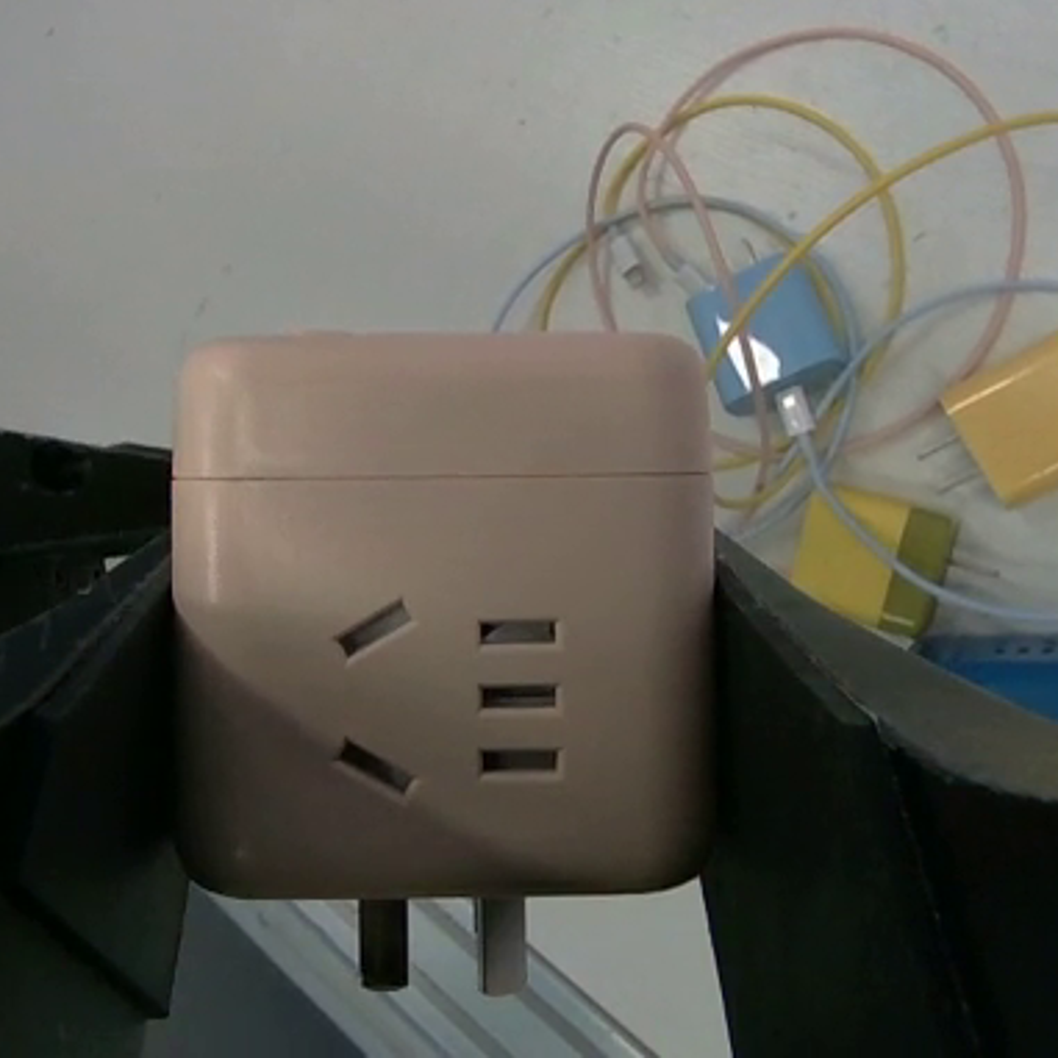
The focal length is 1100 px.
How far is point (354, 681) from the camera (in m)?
0.108
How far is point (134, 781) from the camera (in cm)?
10.6
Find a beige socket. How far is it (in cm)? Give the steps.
Location: (442, 537)
Edge pixels: (440, 338), (447, 896)
Apparent size = √((447 - 440)² + (896 - 338)²) = 558 px
Physical size ≈ 5.6 cm
Depth = focal length × physical size / apparent size = 1100 × 5.6 / 558 = 11.0 cm
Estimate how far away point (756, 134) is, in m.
0.400
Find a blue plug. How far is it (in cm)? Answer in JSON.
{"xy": [795, 342], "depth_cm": 36.1}
